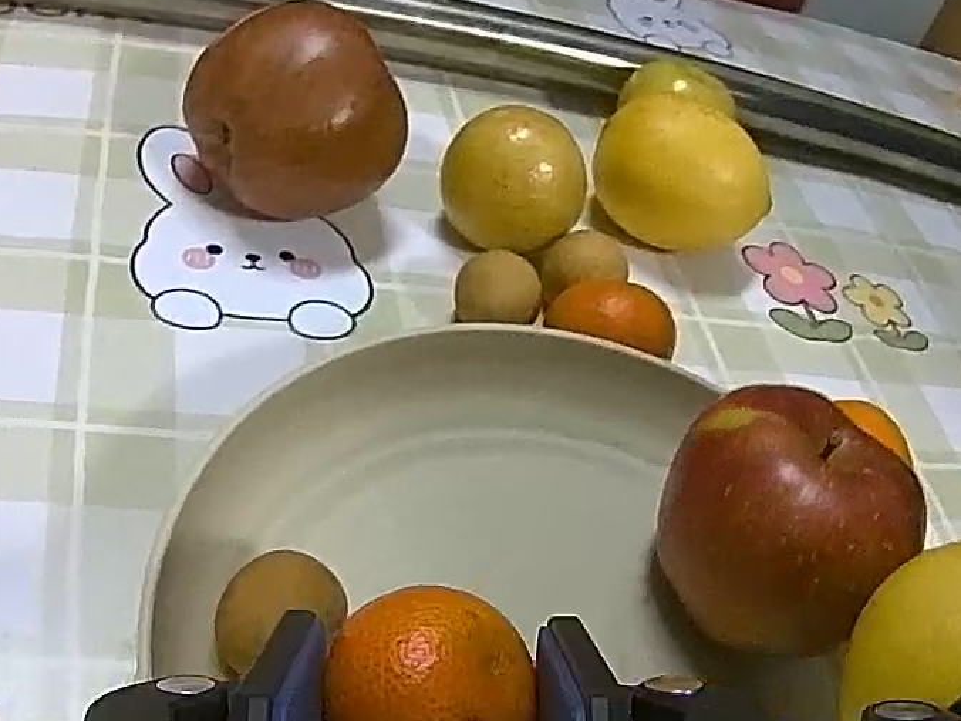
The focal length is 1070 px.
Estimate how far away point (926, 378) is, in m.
0.38
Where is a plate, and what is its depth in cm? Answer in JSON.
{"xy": [496, 460], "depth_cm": 27.2}
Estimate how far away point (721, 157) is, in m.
0.34
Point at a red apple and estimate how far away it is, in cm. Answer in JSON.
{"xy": [788, 512], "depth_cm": 21.6}
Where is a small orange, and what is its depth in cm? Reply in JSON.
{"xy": [432, 698], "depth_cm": 14.1}
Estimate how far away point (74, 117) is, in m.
0.34
